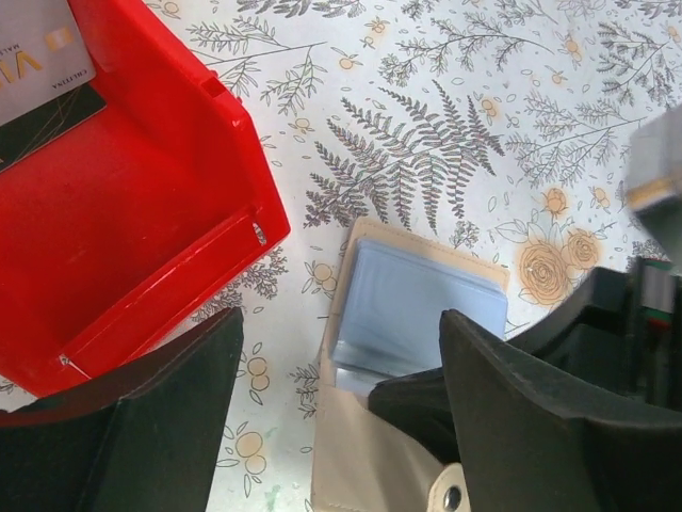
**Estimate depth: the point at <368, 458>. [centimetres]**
Estimated at 22.2 cm.

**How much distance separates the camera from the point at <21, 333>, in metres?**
0.166 m, roughly.

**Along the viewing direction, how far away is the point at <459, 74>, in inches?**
Somewhere near 12.8 in.

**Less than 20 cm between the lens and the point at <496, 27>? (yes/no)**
no

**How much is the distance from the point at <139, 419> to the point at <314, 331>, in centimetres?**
It comes to 17.1 cm.

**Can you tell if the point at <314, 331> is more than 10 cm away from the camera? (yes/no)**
yes

